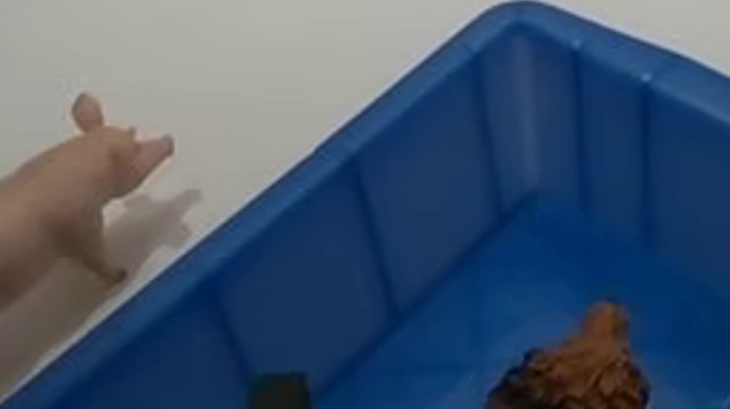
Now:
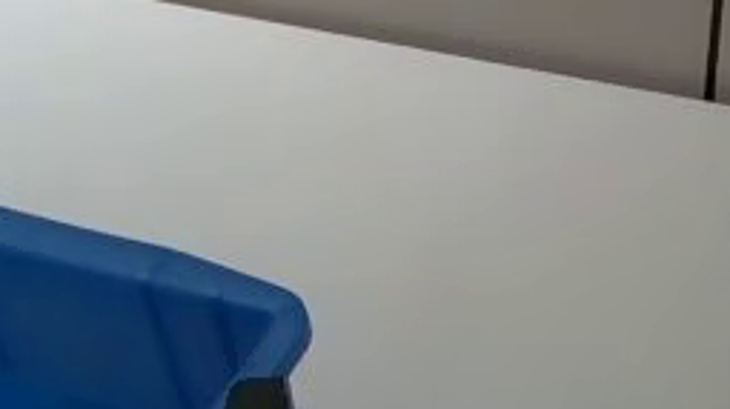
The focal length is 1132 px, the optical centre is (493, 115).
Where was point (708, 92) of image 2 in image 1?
out of view
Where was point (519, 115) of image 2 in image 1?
out of view
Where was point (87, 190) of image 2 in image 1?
[710, 37]
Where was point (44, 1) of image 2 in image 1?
out of view
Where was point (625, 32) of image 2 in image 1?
out of view
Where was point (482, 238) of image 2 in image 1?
out of view
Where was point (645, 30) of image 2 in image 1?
out of view
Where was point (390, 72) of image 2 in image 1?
out of view
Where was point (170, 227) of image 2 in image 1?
out of view
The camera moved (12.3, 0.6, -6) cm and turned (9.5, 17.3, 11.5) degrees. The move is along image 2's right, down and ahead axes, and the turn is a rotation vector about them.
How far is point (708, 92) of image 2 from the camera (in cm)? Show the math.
In image 1: out of view, so can't triangulate
Depth: about 50.6 cm
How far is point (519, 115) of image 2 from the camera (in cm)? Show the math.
In image 1: out of view, so can't triangulate
Depth: about 49.4 cm
